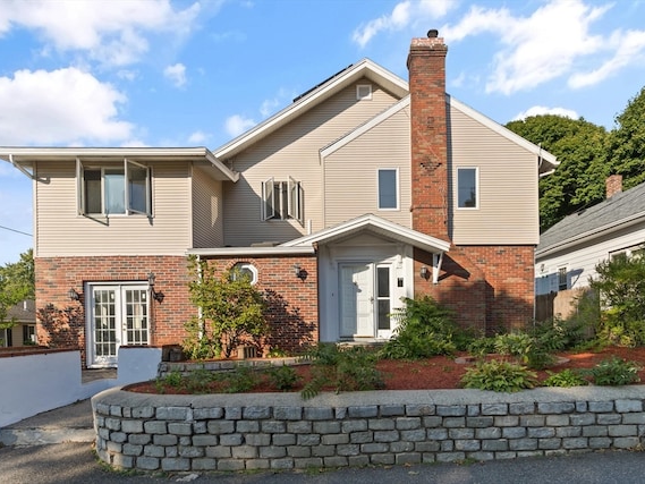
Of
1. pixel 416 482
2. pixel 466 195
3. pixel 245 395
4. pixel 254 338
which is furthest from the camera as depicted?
pixel 466 195

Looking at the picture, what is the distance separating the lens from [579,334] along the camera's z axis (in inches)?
341

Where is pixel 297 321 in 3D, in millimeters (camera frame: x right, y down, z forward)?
(-575, 1844, 10596)

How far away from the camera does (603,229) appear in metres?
12.6

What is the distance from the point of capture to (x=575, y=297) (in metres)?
10.4

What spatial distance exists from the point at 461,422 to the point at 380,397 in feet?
3.02

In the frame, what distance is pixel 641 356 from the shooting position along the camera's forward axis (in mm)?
7096

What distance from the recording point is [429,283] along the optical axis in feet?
37.4

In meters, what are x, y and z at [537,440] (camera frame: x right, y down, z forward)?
(2.37, 2.18, 4.91)

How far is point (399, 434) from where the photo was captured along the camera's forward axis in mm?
4912

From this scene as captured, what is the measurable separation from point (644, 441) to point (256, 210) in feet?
34.8

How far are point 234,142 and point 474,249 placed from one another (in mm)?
7359

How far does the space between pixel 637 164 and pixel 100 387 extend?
24055mm

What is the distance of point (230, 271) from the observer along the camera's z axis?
10.3 metres

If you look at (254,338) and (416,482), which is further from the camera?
(254,338)

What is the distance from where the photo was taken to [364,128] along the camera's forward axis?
489 inches

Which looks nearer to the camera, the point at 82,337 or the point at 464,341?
the point at 464,341

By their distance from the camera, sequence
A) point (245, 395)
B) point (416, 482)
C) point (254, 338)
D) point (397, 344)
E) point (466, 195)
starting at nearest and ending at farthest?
point (416, 482) → point (245, 395) → point (397, 344) → point (254, 338) → point (466, 195)

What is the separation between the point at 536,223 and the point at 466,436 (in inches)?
342

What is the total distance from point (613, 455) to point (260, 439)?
383 cm

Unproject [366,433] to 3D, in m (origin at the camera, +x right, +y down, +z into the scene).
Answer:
(0.48, 2.08, 4.92)

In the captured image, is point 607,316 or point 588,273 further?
point 588,273

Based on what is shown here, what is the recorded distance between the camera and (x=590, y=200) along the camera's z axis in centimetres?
2490
